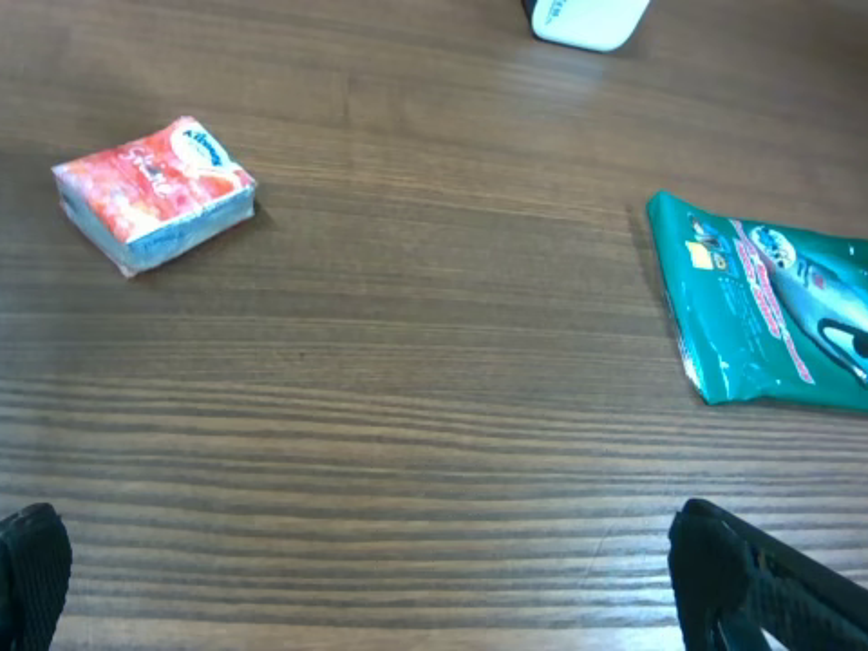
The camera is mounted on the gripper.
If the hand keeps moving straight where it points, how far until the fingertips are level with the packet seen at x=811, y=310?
9.8 in
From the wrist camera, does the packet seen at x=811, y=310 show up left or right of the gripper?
Right
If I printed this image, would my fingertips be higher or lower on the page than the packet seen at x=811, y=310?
Lower
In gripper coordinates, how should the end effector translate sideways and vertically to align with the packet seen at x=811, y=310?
Right by 10.4 in; down by 2.9 in
